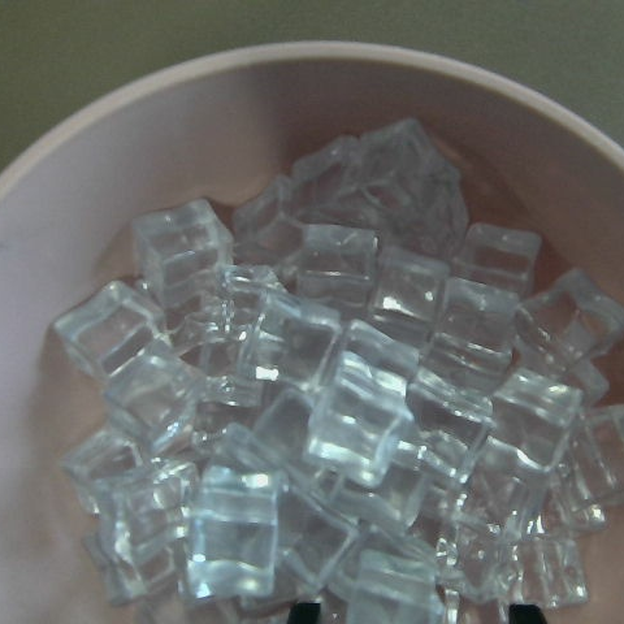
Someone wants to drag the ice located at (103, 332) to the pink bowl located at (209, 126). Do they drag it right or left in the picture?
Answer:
right
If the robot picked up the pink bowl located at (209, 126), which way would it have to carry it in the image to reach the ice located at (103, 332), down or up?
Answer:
down
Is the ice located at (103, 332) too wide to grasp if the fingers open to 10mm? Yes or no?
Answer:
yes
